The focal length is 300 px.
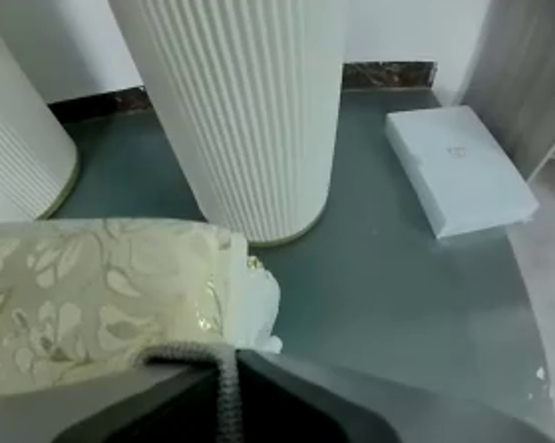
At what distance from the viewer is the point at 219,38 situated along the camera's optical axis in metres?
0.25

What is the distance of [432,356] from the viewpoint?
1.587 feet

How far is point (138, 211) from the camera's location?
2.167ft

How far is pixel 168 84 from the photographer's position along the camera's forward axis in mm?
310

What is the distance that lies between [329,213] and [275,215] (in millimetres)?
170

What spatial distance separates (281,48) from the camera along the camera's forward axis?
0.866 feet

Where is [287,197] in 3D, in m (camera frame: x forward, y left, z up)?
(0.475, -0.016, 0.037)

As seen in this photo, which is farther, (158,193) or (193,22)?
(158,193)

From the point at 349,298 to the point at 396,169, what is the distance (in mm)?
332

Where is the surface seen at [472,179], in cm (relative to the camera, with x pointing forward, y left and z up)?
(59.8, -41.8, 8.3)

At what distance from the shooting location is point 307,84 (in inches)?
12.32

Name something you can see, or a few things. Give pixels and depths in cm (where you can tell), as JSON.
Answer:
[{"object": "dark green floor", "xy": [386, 265], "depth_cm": 57.3}, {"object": "flat white box", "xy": [462, 171], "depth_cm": 61.0}, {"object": "seat", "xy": [38, 295]}]

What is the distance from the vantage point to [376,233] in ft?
2.00

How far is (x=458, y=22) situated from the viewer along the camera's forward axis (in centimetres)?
64.9

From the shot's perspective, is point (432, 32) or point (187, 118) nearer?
point (187, 118)

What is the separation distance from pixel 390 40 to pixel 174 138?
2.133ft

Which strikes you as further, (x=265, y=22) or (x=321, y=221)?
(x=321, y=221)

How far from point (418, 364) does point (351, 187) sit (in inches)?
14.89
